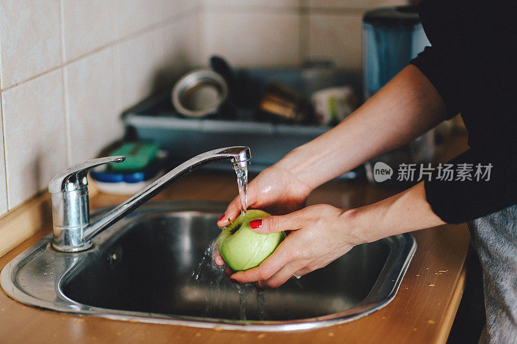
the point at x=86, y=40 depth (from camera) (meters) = 1.197
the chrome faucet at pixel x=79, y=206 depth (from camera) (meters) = 1.031
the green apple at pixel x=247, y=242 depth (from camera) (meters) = 0.995
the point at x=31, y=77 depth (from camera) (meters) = 1.071
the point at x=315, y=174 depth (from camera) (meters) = 1.124
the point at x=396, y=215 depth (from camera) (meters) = 0.937
